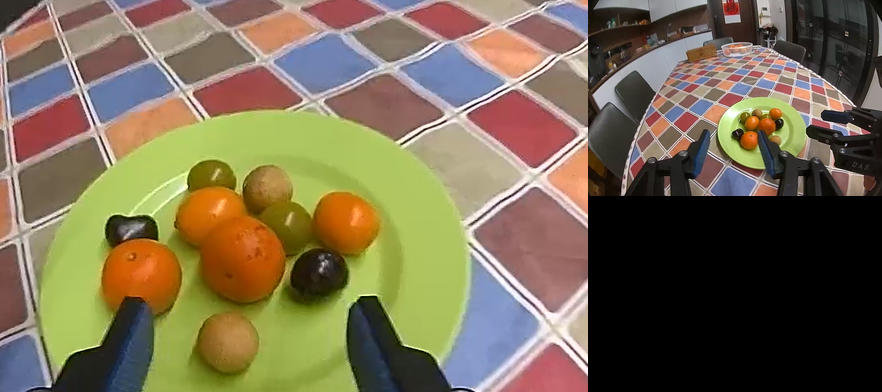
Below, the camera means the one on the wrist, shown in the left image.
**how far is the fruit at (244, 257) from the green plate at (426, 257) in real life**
9.0 cm.

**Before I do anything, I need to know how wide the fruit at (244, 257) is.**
4.0 cm.

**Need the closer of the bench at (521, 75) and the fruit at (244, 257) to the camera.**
The fruit.

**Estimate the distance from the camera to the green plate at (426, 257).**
22.8 cm.

